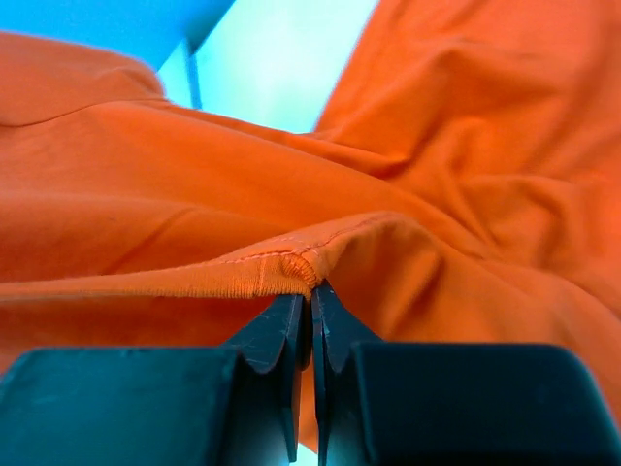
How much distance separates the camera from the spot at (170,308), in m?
0.149 m or so.
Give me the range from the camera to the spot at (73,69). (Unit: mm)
It's roughly 242 mm from the lens.
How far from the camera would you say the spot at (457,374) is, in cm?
Approximately 3.2 cm.
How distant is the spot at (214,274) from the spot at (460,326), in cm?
I get 12.5 cm.
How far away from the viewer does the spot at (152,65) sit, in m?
I'd say 0.548 m.
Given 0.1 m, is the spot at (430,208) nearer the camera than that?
no
